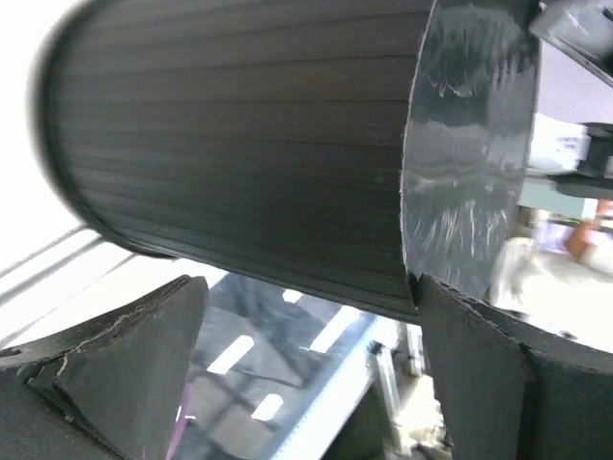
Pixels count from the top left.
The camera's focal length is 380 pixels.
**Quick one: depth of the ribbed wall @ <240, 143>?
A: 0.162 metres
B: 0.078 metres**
A

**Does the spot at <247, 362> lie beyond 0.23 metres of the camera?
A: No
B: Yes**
B

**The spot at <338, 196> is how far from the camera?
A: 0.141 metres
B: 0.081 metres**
A

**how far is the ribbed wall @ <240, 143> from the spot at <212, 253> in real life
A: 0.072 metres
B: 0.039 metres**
A

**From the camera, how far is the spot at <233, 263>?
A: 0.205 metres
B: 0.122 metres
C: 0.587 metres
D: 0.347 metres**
A

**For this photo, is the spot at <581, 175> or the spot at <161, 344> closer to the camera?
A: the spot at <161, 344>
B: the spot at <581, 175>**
A

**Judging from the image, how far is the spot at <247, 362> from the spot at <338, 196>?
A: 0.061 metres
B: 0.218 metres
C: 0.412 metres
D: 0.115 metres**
C

